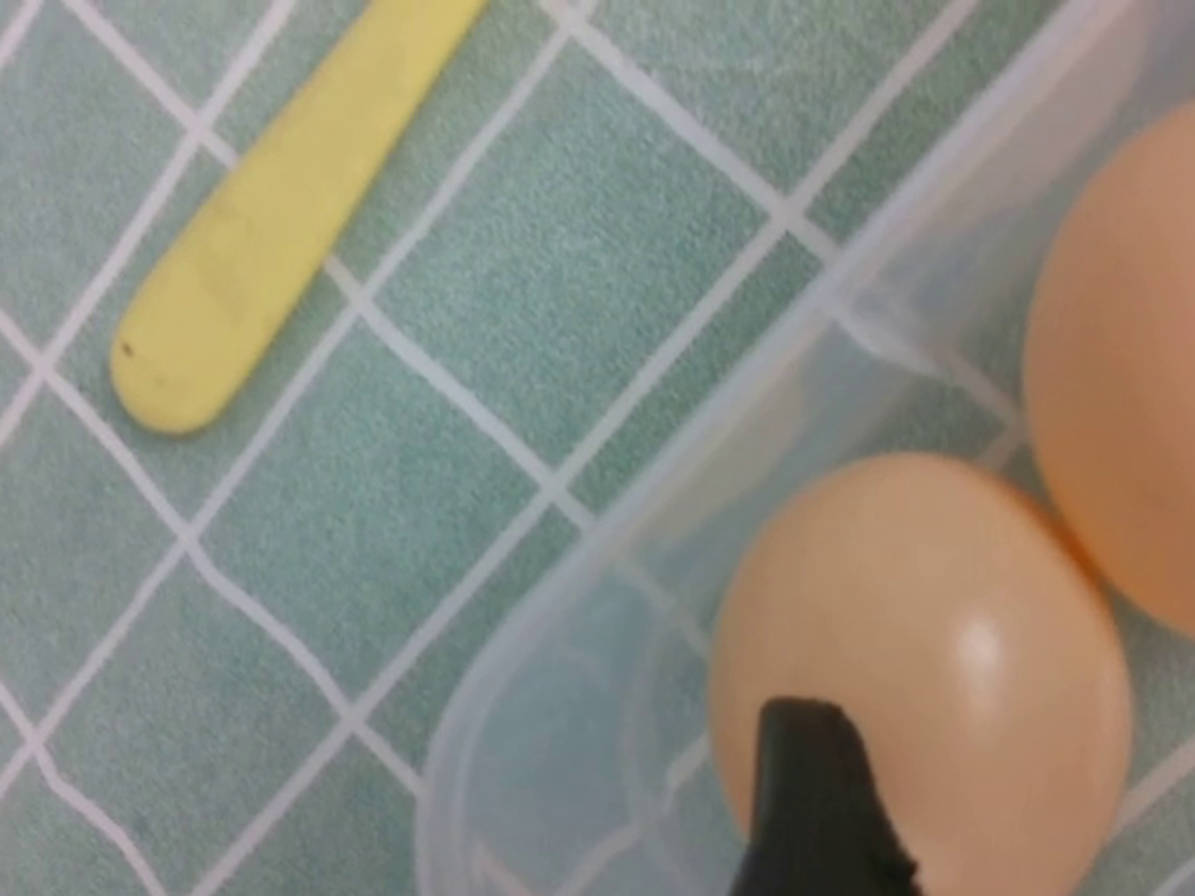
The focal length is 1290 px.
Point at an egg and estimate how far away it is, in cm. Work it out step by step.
Pixel: (907, 596)
Edge pixels: (734, 578), (1121, 792)
Apparent size = sqrt((1121 - 734)^2 + (792 - 578)^2) = 442 px
True size: about 4.4 cm
Distance from the camera = focal length * true size / apparent size = 1290 * 4.4 / 442 = 12.8 cm
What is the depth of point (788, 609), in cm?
13.5
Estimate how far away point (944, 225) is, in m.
0.163
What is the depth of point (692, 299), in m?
0.176
